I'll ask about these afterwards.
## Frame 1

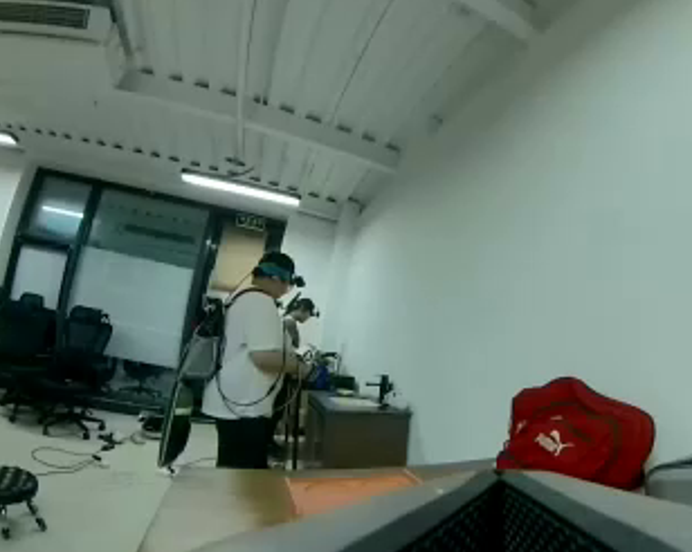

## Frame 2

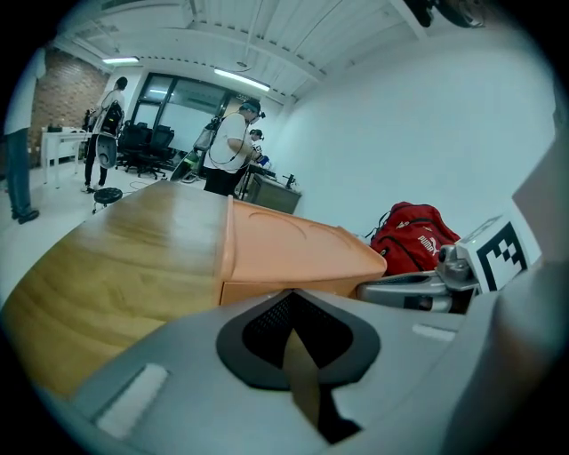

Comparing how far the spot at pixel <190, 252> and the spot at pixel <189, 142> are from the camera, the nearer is the spot at pixel <190, 252>.
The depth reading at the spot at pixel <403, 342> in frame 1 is 2.1 m.
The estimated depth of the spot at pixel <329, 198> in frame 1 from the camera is 4.4 m.
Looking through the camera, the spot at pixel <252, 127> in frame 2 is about 2.8 m away.
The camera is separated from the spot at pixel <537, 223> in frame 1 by 1.1 m.
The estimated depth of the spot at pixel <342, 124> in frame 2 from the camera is 1.1 m.
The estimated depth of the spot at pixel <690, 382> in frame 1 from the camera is 0.5 m.
